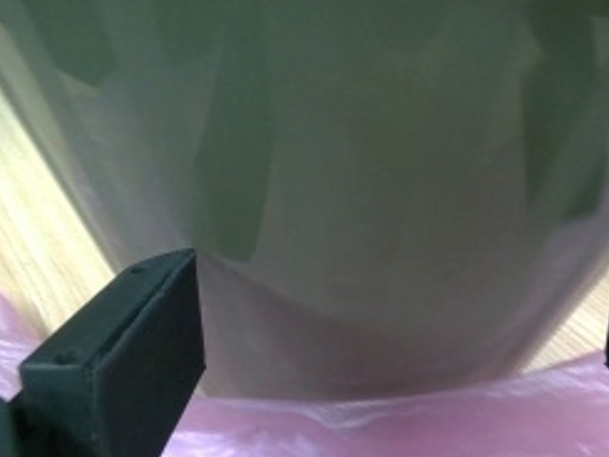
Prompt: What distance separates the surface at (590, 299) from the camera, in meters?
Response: ~0.221m.

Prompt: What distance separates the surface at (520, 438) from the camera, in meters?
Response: ~0.180m.

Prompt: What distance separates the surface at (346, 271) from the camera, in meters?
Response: ~0.114m.

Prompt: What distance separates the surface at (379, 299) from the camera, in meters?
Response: ~0.122m.

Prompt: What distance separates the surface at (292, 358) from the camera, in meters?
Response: ~0.151m.

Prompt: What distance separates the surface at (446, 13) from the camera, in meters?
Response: ~0.070m.

